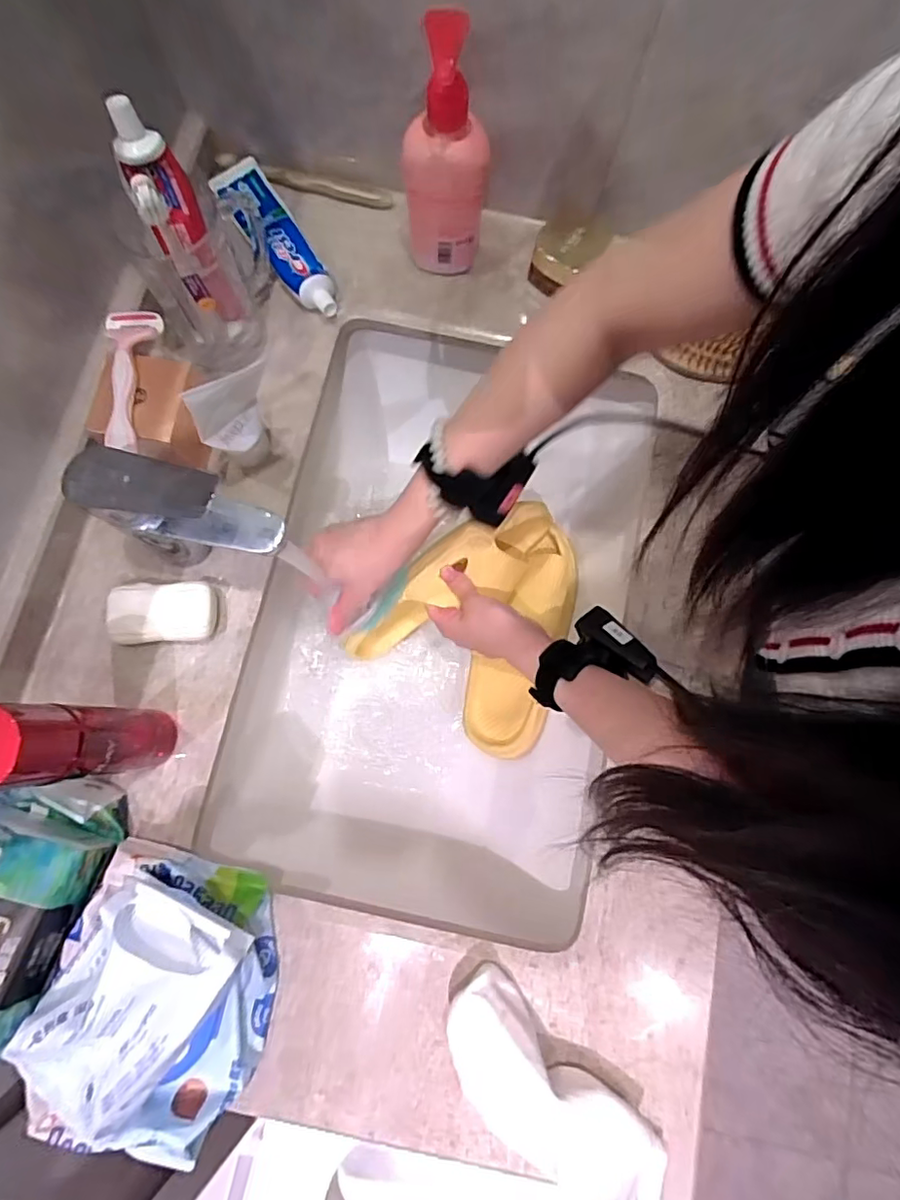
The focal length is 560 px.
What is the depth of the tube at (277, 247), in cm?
52.3
